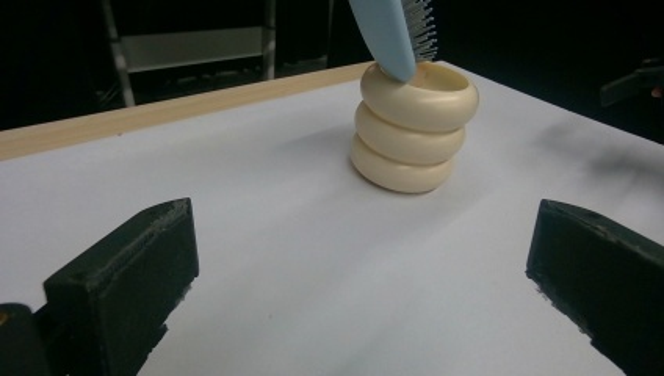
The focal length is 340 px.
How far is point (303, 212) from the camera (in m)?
0.280
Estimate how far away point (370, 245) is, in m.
0.263
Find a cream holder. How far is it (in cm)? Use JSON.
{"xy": [414, 115], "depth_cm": 26.5}
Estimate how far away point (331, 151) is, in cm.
35.9
